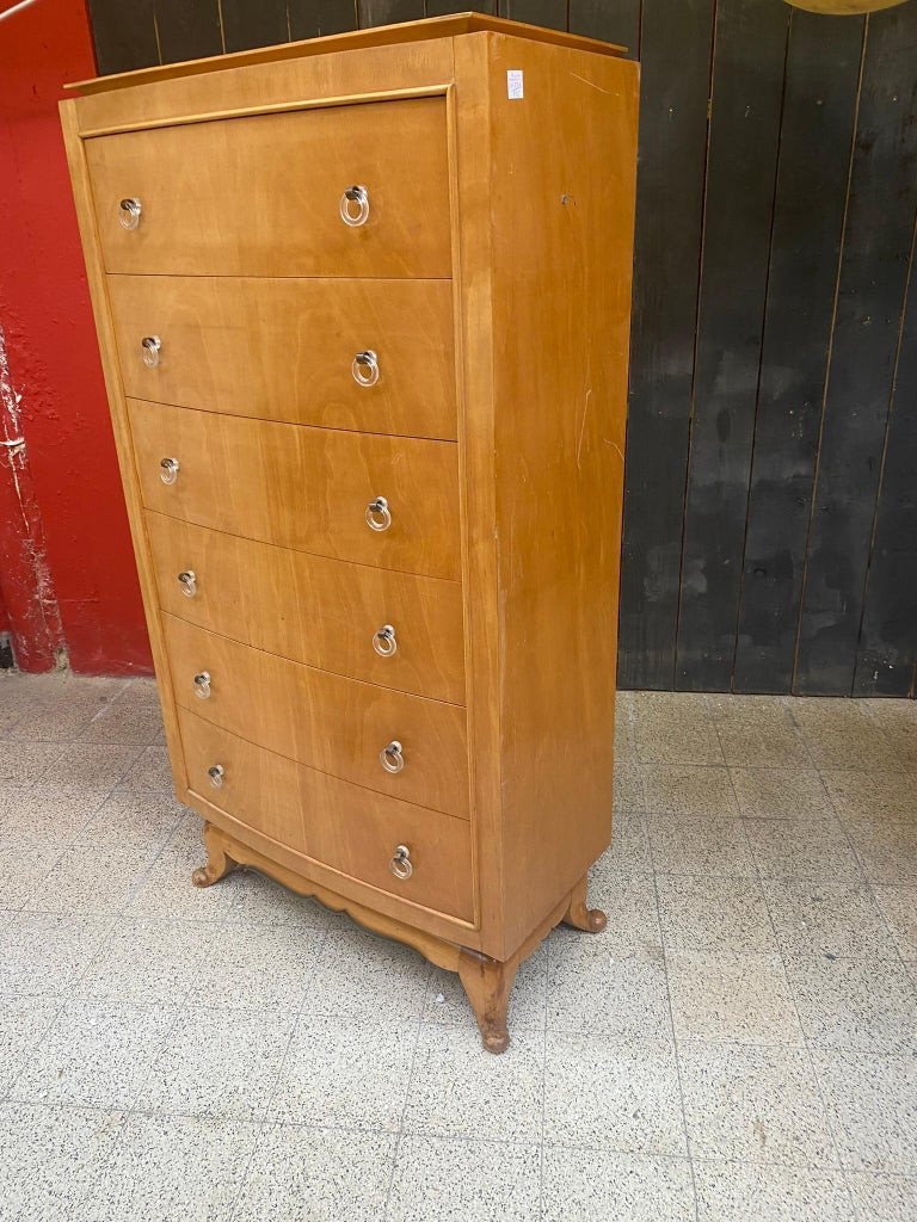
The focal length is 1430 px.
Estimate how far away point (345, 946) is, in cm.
217.8
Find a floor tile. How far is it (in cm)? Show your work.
Pixel: (94, 1055)
Endpoints: (12, 1093), (174, 1014)
Apparent size = sqrt((174 - 12)^2 + (1093 - 1014)^2) = 180 px
Real size: about 25.1 cm
Distance = focal length * real size / apparent size = 1430 * 25.1 / 180 = 199.4 cm
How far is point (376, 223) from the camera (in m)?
1.65
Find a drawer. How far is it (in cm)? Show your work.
Pixel: (278, 193)
Endpoints: (96, 203), (448, 186)
Apparent size = sqrt((448 - 96)^2 + (203 - 186)^2) = 352 px
Real size: about 42.3 cm
Distance = focal length * real size / apparent size = 1430 * 42.3 / 352 = 171.8 cm
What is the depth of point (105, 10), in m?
2.59
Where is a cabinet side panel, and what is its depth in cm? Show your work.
Pixel: (555, 454)
Endpoints: (511, 945), (562, 50)
Apparent size = sqrt((562 - 511)^2 + (945 - 50)^2) = 896 px
Real size: about 112.1 cm
Distance = focal length * real size / apparent size = 1430 * 112.1 / 896 = 178.9 cm
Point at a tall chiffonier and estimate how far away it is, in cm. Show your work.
Pixel: (376, 462)
Endpoints: (340, 37), (494, 1049)
Apparent size = sqrt((494 - 340)^2 + (1049 - 37)^2) = 1024 px
Real size: about 130.6 cm
Distance = focal length * real size / apparent size = 1430 * 130.6 / 1024 = 182.4 cm
